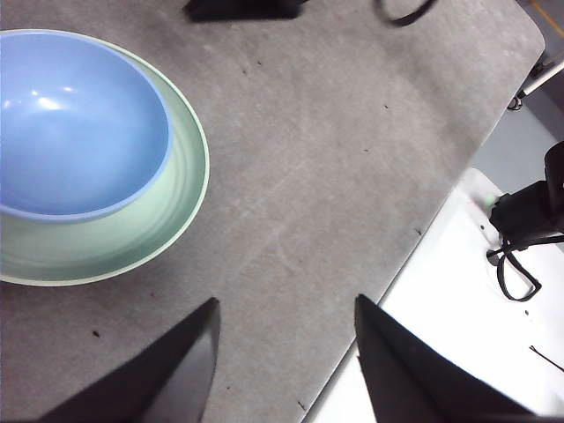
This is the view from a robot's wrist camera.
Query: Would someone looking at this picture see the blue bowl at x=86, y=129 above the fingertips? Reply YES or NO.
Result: YES.
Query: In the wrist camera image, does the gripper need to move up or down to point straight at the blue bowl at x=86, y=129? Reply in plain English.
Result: Go up to aim at the blue bowl.
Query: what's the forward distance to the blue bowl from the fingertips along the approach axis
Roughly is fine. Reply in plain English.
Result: About 7 inches along the axis.
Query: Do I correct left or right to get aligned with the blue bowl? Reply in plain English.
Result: Going by the photo, left.
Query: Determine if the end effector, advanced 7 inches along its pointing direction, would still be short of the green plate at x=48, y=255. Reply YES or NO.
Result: NO
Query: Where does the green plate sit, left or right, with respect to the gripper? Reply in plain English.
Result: Should be left.
